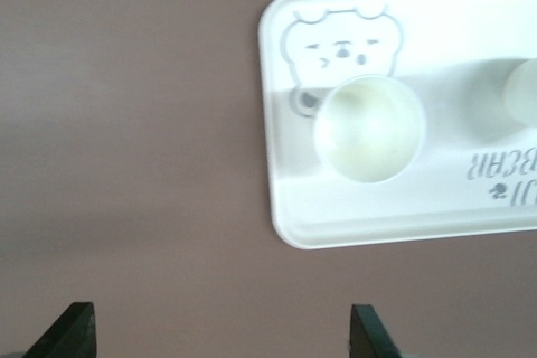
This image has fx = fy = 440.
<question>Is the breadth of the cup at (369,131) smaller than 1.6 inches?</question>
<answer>nope</answer>
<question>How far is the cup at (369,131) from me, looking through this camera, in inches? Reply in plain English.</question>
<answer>15.0 inches or so.</answer>
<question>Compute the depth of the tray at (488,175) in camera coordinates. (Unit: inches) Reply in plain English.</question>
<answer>Roughly 15.4 inches.</answer>
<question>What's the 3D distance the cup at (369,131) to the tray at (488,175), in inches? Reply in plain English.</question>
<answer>My estimate is 4.6 inches.</answer>
